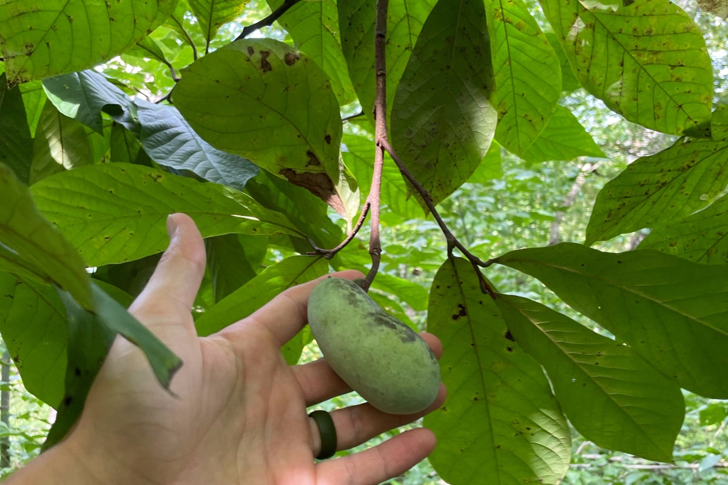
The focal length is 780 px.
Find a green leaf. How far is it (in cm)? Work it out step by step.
Position in the image: (142, 210)
Edges: (37, 205), (298, 231)
Span in the image = sqrt((298 - 37)^2 + (231 - 205)^2) = 262 px
Physical span: about 13.8 cm
Distance = focal length * physical span / span in the image = 780 * 13.8 / 262 = 41.1 cm
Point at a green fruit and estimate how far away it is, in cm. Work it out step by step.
Position in the image: (372, 349)
Edges: (314, 288), (428, 404)
Span in the image = sqrt((428 - 314)^2 + (404 - 288)^2) = 163 px
Physical span: about 7.3 cm
Distance = focal length * physical span / span in the image = 780 * 7.3 / 163 = 34.9 cm
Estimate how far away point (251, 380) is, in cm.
39.6
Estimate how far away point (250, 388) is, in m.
0.39
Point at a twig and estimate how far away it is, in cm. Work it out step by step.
Position in the image: (438, 217)
Edges: (381, 137), (494, 294)
Span in the image = sqrt((494 - 381)^2 + (294 - 137)^2) = 193 px
Physical span: about 10.3 cm
Distance = focal length * physical span / span in the image = 780 * 10.3 / 193 = 41.6 cm
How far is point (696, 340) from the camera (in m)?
0.40
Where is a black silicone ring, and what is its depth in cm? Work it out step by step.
Position in the image: (325, 433)
Edges: (320, 409), (329, 458)
Span in the image = sqrt((329 - 320)^2 + (458 - 409)^2) = 50 px
Physical span: about 2.6 cm
Distance = focal length * physical span / span in the image = 780 * 2.6 / 50 = 40.6 cm
